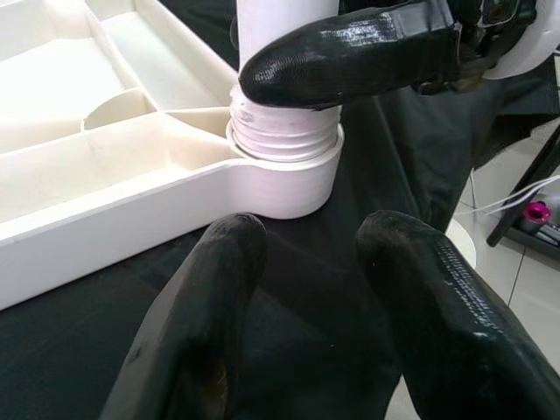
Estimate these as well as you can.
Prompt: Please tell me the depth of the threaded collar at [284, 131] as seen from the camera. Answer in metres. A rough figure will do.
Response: 0.14 m

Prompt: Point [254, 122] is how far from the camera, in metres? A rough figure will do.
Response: 0.14 m

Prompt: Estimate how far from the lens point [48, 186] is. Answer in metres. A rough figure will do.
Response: 0.16 m

